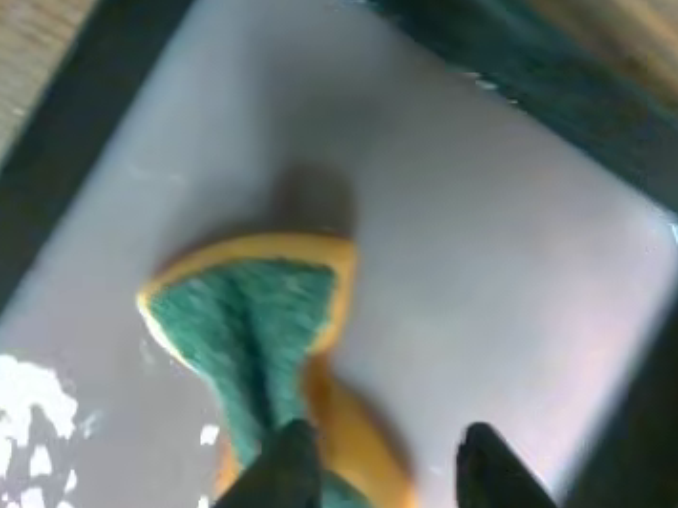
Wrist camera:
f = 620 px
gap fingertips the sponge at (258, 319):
75mm
